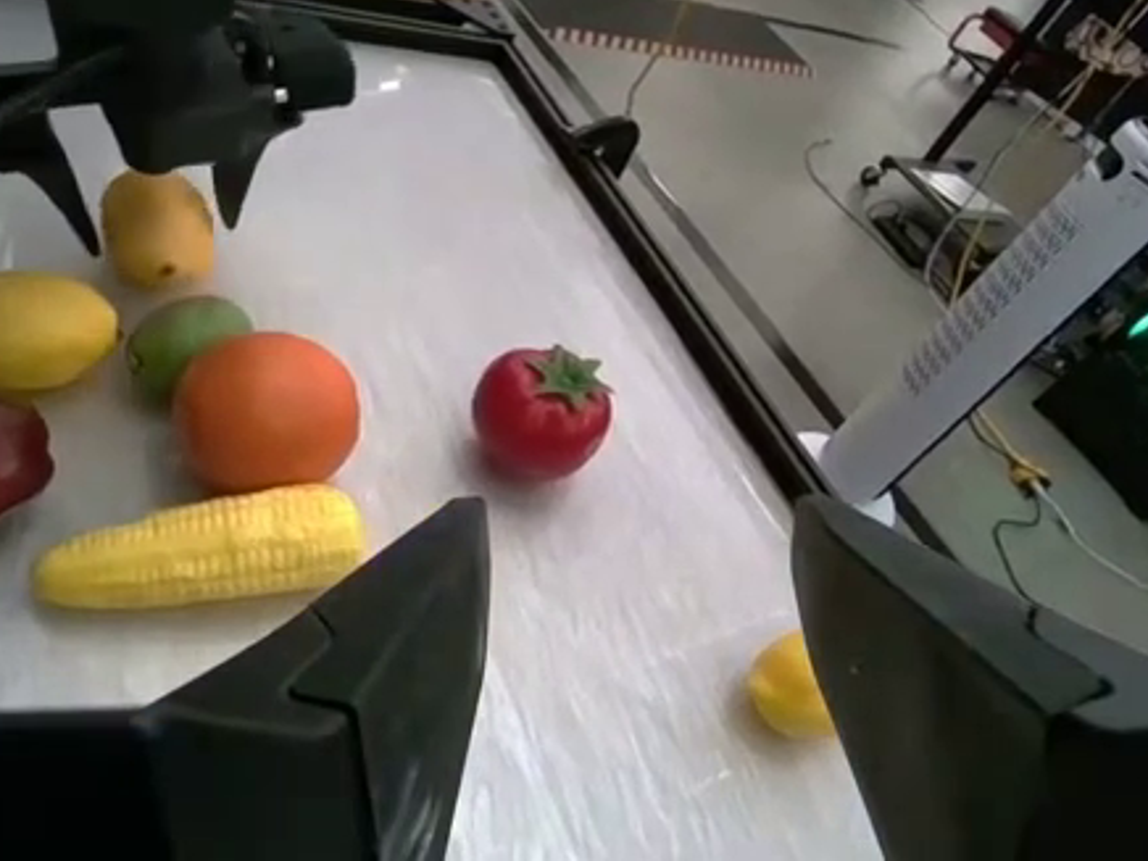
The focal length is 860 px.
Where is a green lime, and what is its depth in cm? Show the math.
Location: (185, 343)
Edge pixels: (133, 380), (224, 301)
Apparent span = √((224 − 133)² + (380 − 301)²) = 121 px
Physical span ≈ 5.4 cm
Depth = focal length × physical span ÷ apparent span = 860 × 5.4 ÷ 121 = 38.4 cm
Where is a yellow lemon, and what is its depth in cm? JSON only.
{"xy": [19, 330], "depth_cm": 34.7}
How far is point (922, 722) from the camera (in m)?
0.07
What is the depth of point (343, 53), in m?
0.41
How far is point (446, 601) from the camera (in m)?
0.08
